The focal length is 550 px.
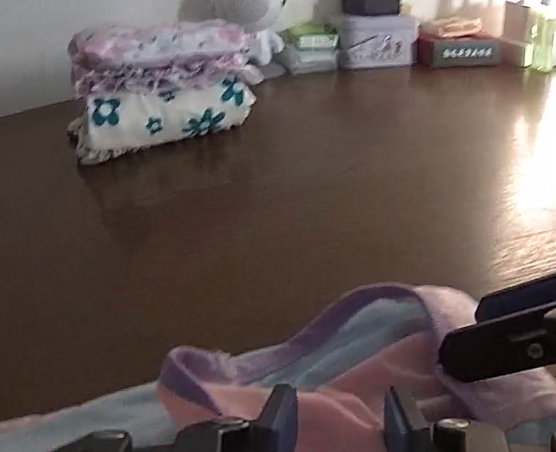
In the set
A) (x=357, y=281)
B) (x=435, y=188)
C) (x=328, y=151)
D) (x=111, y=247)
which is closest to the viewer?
(x=357, y=281)

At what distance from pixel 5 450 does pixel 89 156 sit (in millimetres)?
294

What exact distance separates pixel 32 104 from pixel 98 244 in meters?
0.420

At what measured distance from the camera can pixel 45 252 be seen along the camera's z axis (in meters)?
0.328

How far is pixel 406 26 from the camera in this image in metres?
0.644

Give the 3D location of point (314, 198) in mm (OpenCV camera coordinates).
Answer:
(23, -18, 359)

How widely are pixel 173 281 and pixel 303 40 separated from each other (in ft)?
1.440

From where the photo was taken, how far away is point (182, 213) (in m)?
0.356

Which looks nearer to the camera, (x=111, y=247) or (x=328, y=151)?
(x=111, y=247)

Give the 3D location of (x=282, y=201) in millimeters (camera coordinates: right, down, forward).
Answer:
(3, -16, 358)

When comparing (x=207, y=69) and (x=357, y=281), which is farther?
(x=207, y=69)

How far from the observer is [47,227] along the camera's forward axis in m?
0.357

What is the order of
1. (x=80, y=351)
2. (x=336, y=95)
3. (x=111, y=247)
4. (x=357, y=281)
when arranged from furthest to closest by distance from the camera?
1. (x=336, y=95)
2. (x=111, y=247)
3. (x=357, y=281)
4. (x=80, y=351)

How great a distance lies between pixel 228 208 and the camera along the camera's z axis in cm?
35.5

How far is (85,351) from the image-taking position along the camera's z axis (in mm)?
246

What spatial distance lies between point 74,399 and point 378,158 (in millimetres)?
282

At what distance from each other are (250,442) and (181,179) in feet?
1.042

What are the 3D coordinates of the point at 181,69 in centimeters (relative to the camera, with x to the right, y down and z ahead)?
(-8.2, -13.1, 44.2)

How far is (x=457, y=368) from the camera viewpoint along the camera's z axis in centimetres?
15.2

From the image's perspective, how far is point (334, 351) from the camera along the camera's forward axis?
0.194 meters

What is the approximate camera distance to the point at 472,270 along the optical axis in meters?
0.277

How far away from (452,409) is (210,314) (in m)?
0.137

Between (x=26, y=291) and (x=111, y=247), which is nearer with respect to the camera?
(x=26, y=291)
